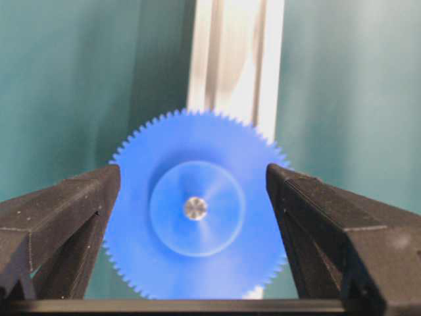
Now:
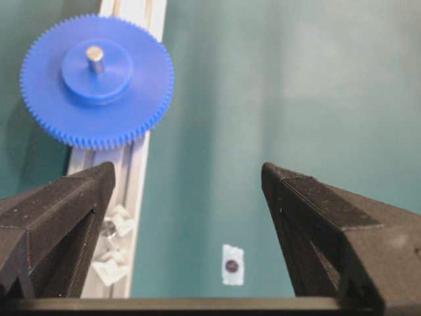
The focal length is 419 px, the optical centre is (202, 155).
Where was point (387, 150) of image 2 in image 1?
out of view
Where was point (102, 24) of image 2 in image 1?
[192, 129]
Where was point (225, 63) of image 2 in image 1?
[361, 119]
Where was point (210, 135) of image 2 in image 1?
hidden
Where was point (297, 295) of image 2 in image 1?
on the gripper
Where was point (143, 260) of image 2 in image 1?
out of view
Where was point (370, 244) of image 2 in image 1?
on the gripper
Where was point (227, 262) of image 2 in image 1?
out of view
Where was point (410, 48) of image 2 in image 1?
out of view
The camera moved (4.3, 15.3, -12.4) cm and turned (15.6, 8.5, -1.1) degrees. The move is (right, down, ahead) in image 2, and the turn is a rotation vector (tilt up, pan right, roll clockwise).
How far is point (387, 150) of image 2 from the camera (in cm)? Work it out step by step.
In image 1: out of view, so can't triangulate
Estimated depth ≈ 40.6 cm
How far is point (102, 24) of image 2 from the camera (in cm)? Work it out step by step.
In image 1: (192, 129)
Lens distortion: small
With the camera's turn undone = (192, 129) rotated by (-15.6, -8.5, 1.1) degrees = (127, 244)
Shift in y = 244 − 24 = 220 px
Pixels from centre = 244 − 155 = 89 px
Depth = (focal length × move down − pixels from centre × move ahead) ÷ shift = (419 × 15.3 − 89 × (-12.4)) ÷ 220 = (6410.7 − (-1103.6)) ÷ 220 = 7514.3 ÷ 220 = 34.2 cm
